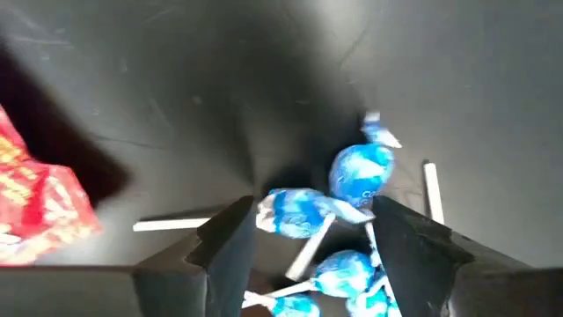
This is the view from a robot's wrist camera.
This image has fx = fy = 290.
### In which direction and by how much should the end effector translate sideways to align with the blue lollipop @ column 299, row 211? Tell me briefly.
6 millimetres to the left, approximately.

